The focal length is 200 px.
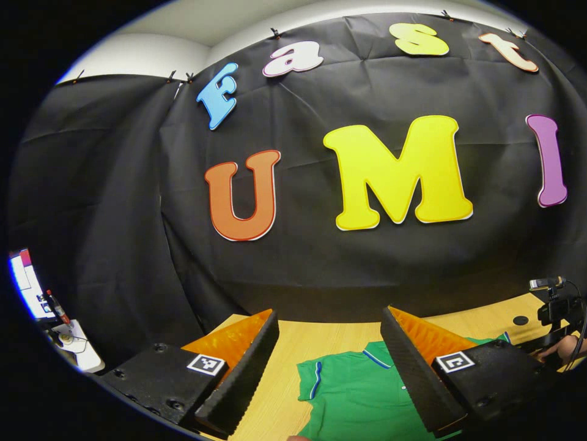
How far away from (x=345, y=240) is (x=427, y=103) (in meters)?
0.435

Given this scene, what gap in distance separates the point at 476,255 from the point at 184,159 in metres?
0.959

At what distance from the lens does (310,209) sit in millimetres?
461

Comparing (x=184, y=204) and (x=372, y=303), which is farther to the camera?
(x=184, y=204)

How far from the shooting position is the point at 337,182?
0.425m

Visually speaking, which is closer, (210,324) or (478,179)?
(478,179)

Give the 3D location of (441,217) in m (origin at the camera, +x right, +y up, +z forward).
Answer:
(0.311, 0.009, 0.324)

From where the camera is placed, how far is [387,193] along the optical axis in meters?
0.376

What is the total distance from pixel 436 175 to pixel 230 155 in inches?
22.16

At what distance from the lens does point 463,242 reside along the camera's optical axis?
0.309m

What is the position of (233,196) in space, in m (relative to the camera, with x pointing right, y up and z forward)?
(-0.180, 0.078, 0.558)

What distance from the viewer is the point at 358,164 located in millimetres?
395

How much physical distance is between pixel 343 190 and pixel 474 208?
0.316 m

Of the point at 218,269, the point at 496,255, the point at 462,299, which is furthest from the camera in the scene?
the point at 218,269

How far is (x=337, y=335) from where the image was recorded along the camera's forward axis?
1.376 feet

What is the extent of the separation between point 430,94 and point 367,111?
0.181m

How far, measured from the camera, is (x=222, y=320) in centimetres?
63.0

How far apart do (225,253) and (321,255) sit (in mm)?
314

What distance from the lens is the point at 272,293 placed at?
535mm

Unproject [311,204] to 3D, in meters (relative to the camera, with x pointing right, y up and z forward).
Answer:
(0.042, 0.044, 0.459)

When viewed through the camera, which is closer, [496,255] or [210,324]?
[496,255]

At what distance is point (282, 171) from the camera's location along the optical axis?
486mm

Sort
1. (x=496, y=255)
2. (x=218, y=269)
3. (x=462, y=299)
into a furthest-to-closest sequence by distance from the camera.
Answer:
1. (x=218, y=269)
2. (x=462, y=299)
3. (x=496, y=255)
